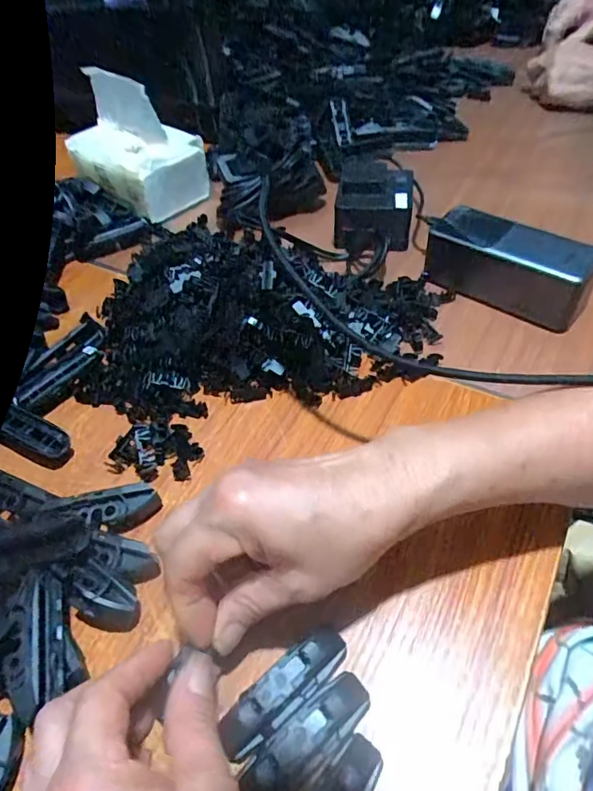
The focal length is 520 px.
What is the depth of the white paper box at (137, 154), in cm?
55.7
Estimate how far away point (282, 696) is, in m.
0.244
